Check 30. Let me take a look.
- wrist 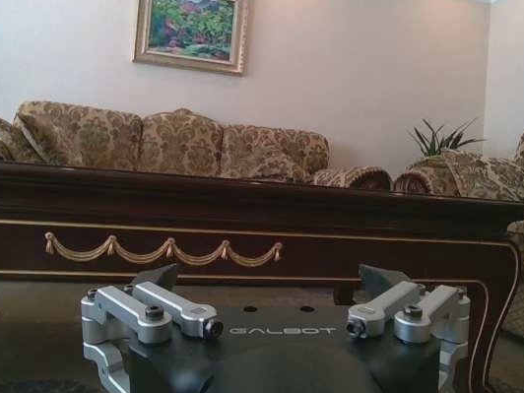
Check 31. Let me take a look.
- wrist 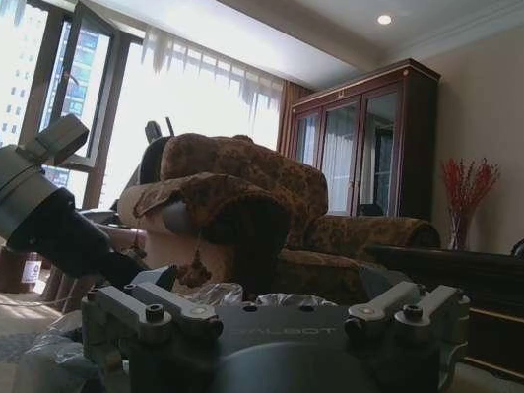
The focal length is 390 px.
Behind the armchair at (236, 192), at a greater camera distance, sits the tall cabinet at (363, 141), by two hundred twenty centimetres.
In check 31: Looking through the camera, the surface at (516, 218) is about two hundred fifty-nine centimetres away.
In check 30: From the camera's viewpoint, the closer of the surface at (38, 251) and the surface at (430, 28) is the surface at (38, 251).
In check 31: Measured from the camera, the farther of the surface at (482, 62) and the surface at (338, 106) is the surface at (338, 106).
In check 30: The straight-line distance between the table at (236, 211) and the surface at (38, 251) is thirty-seven centimetres.
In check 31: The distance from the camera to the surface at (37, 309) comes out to one hundred eighty centimetres.
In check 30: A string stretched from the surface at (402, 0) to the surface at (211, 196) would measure three hundred sixteen centimetres.
